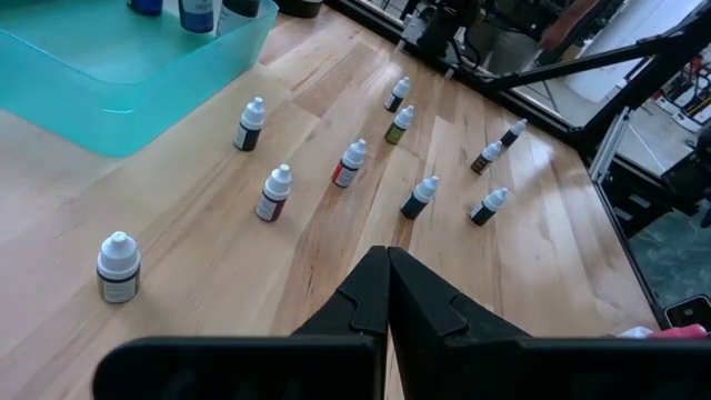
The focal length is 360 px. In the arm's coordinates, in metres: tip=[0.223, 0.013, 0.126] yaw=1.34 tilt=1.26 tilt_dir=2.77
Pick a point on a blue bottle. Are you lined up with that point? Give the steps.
Blue bottle: at (198, 20)
Where the gripper would land if lowered vertically: below the picture
Offset right in the picture ≈ -0.161 m
Offset up in the picture ≈ 0.337 m
Picture right, in the arm's axes = (cos(yaw), sin(yaw)) = (cos(1.34), sin(1.34)) = (0.229, 0.973)
Picture up, in the arm's axes = (-sin(yaw), cos(yaw)) = (-0.973, 0.229)
Move = offset right × picture right + offset up × picture up = -0.161 × (0.229, 0.973) + 0.337 × (-0.973, 0.229) = (-0.365, -0.079) m
Goal = tip + move = (0.223, 0.013) + (-0.365, -0.079) = (-0.142, -0.066) m
Distance to move = √((-0.365)² + (-0.079)²) = 0.373 m
Lined up (within 0.02 m)? 0.373 ≥ 0.02, so no
